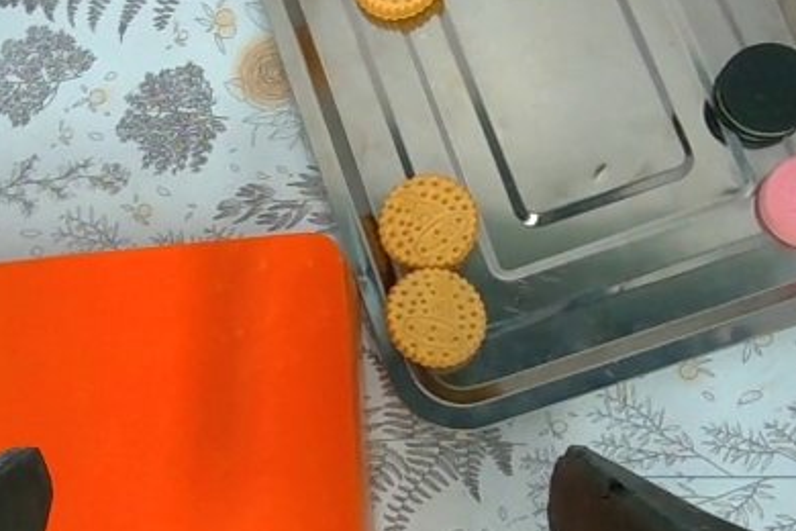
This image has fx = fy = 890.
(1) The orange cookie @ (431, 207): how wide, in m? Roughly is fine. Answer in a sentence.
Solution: The estimated width of the orange cookie @ (431, 207) is 0.05 m.
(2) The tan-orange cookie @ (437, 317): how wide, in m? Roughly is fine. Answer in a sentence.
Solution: The estimated width of the tan-orange cookie @ (437, 317) is 0.05 m.
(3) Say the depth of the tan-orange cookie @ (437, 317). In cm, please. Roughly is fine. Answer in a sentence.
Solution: The tan-orange cookie @ (437, 317) sits 42 cm from the camera.
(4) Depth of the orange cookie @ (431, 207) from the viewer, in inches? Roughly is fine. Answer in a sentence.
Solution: The orange cookie @ (431, 207) sits 17 in from the camera.
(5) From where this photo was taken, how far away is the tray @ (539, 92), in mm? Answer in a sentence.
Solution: The z-distance from the camera to the tray @ (539, 92) is 444 mm.
